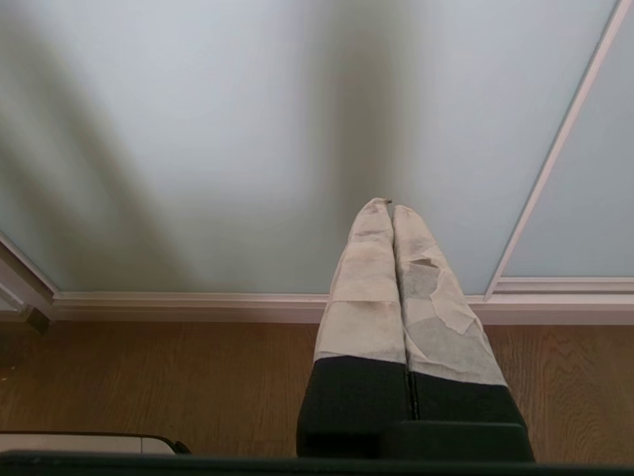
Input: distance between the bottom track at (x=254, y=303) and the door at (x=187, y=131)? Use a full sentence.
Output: The distance of the bottom track at (x=254, y=303) from the door at (x=187, y=131) is about 39.6 cm.
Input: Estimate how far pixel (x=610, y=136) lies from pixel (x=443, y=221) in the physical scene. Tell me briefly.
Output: Straight-line distance, pixel (x=443, y=221) to pixel (x=610, y=136): 23.1 cm.
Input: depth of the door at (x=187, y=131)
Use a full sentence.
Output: The door at (x=187, y=131) has a depth from the camera of 50.6 cm.
